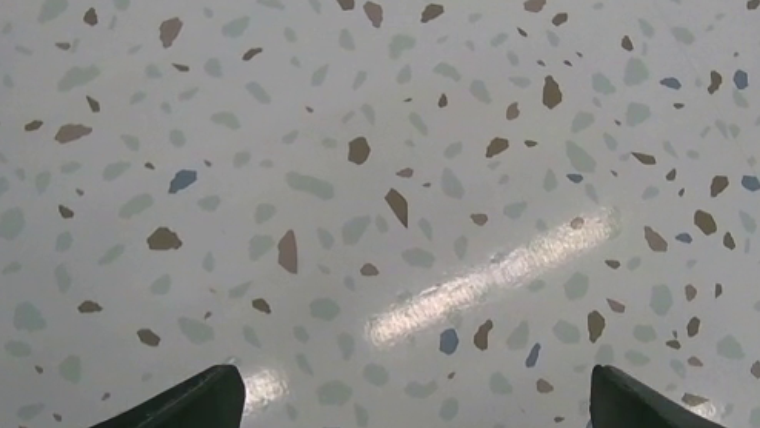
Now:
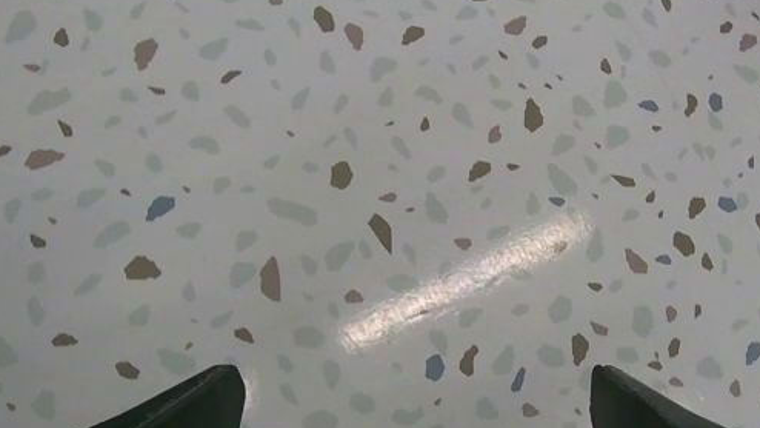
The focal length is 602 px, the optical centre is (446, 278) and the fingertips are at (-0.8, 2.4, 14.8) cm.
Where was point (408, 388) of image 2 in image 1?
[422, 361]
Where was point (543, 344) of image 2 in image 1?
[559, 320]
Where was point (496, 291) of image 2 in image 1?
[511, 267]
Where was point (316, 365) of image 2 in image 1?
[331, 336]
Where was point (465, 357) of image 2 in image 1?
[479, 332]
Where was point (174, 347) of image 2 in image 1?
[194, 315]
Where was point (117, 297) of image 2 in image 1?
[140, 267]
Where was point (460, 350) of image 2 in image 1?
[475, 324]
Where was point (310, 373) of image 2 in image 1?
[326, 344]
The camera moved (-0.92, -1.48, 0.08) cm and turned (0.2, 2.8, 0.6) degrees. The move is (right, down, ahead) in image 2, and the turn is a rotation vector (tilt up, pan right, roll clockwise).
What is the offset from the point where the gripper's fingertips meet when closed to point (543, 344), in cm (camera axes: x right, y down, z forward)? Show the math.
In image 1: (559, 320)
Lens distortion: small
With the camera's turn undone = (559, 320) rotated by (-0.2, -2.8, -0.6) degrees = (529, 321)
Shift in y = 321 − 344 = -23 px
Pixels from centre = 321 − 278 = 43 px
Depth = (focal length × move down − pixels from centre × move ahead) ÷ shift = (602 × (-1.48) − 43 × 0.08) ÷ (-23) = (-890.96 − 3.44) ÷ (-23) = -894.4 ÷ (-23) = 38.9 cm
Right of the camera = (x − centre x) × depth ÷ focal length = (543 − 446) × 38.9 ÷ 602 = 6.3 cm
Down from the camera = (y − centre y) × depth ÷ focal length = (344 − 278) × 38.9 ÷ 602 = 4.3 cm
Offset = (right, down, depth) − fingertips = (6.3, 4.3, 38.9) − (-0.8, 2.4, 14.8) = (7.1, 1.9, 24.1) cm
Would the fingertips close on that exact spot? no
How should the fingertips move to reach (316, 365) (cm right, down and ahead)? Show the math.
In image 1: (331, 336)
Lens distortion: small
With the camera's turn undone = (331, 336) rotated by (-0.2, -2.8, -0.6) degrees = (301, 340)
Shift in y = 340 − 365 = -25 px
Pixels from centre = 340 − 278 = 62 px
Depth = (focal length × move down − pixels from centre × move ahead) ÷ shift = (602 × (-1.48) − 62 × 0.08) ÷ (-25) = (-890.96 − 4.96) ÷ (-25) = -895.92 ÷ (-25) = 35.8 cm
Right of the camera = (x − centre x) × depth ÷ focal length = (316 − 446) × 35.8 ÷ 602 = -7.7 cm
Down from the camera = (y − centre y) × depth ÷ focal length = (365 − 278) × 35.8 ÷ 602 = 5.2 cm
Offset = (right, down, depth) − fingertips = (-7.7, 5.2, 35.8) − (-0.8, 2.4, 14.8) = (-6.9, 2.8, 21.0) cm
Would the fingertips close on that exact spot? no
